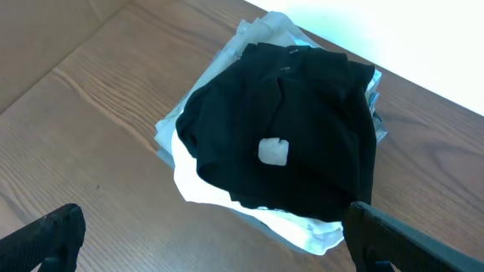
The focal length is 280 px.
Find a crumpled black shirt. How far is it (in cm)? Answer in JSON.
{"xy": [306, 102], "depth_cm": 28.3}
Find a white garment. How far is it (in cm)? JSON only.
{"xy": [289, 220], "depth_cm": 29.7}
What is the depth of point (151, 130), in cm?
45.2
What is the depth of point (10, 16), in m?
0.41
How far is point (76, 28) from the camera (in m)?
0.51
